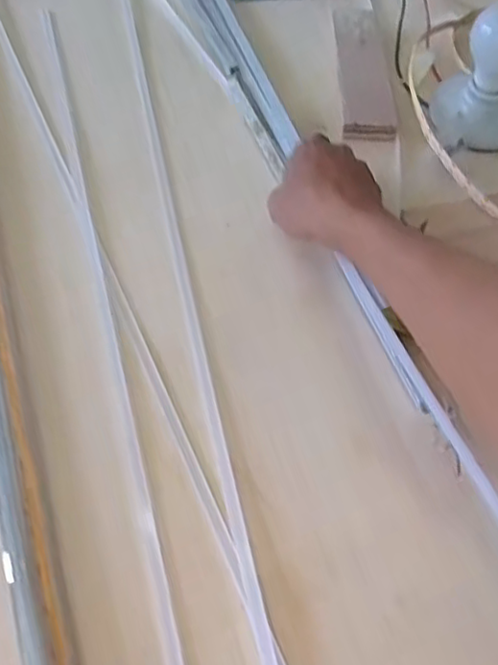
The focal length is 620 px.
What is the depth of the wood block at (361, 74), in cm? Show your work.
Edge pixels: (360, 8), (370, 141)
Real size ≈ 13.6 cm
Size in pixels = √((370 - 360)² + (141 - 8)²) = 133 px
Distance = focal length · real size / size in pixels = 620 · 13.6 / 133 = 63.4 cm
